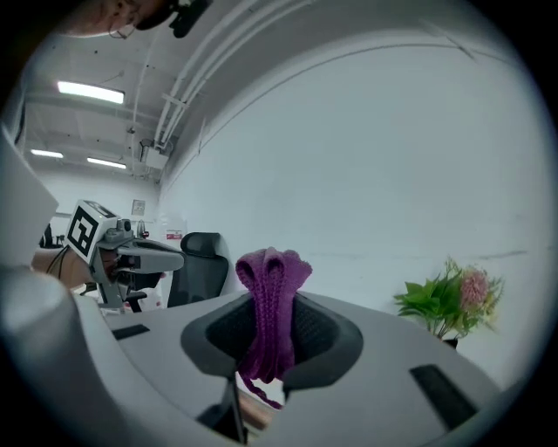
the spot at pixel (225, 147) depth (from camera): 38.4in
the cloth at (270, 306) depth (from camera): 3.4in
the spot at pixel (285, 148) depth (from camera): 23.5in
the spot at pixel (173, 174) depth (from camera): 86.0in
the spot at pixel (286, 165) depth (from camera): 23.0in
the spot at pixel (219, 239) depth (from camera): 33.9in
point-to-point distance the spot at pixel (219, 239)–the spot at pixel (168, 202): 94.6in
